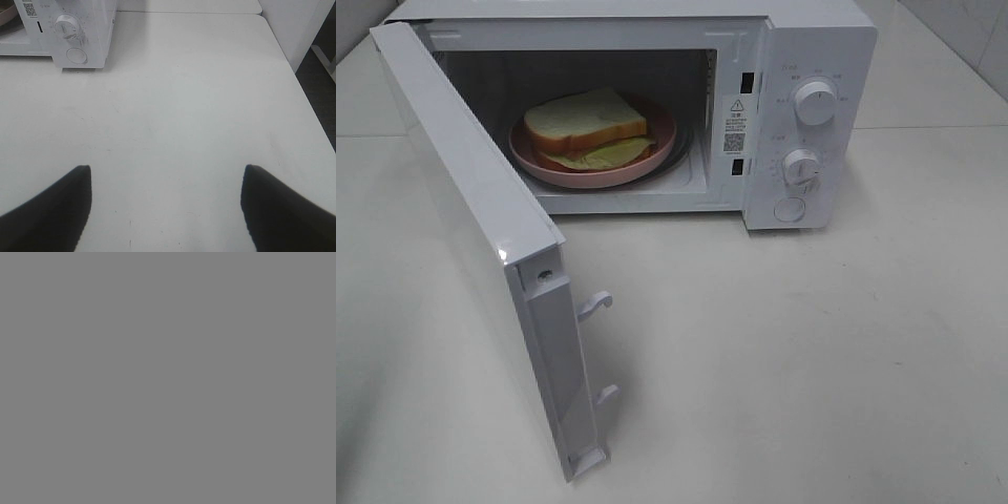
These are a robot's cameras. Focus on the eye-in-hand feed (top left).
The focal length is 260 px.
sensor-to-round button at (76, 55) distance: 19.1 in
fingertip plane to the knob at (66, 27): 13.7 in
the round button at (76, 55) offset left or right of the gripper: 6.3 in to the left
